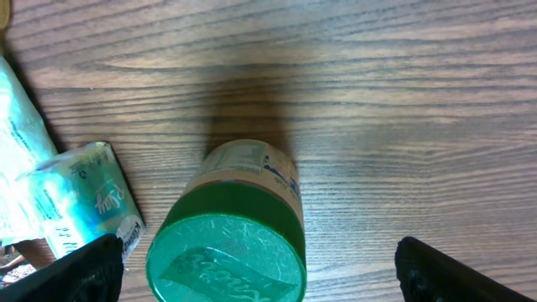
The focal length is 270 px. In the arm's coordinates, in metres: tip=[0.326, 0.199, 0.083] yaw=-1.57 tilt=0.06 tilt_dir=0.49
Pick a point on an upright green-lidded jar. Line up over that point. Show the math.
Upright green-lidded jar: at (231, 251)
Spot straight below the gripper: (265, 243)
Gap right in the image ≈ -0.012 m
Gap up in the image ≈ -0.004 m
Image right, in the arm's axes = (cos(yaw), sin(yaw)) = (cos(-1.57), sin(-1.57)) = (0.001, -1.000)
Image up, in the arm's axes = (-sin(yaw), cos(yaw)) = (1.000, 0.001)
Move = gap right × image right + gap up × image up = -0.012 × (0.001, -1.000) + (-0.004) × (1.000, 0.001) = (-0.004, 0.012) m
Goal = tip + move = (0.326, 0.199) + (-0.004, 0.012) = (0.322, 0.211) m
Length of the move = √((-0.004)² + 0.012²) = 0.013 m
Already lined up (within 0.02 m)? 0.013 < 0.02, so yes
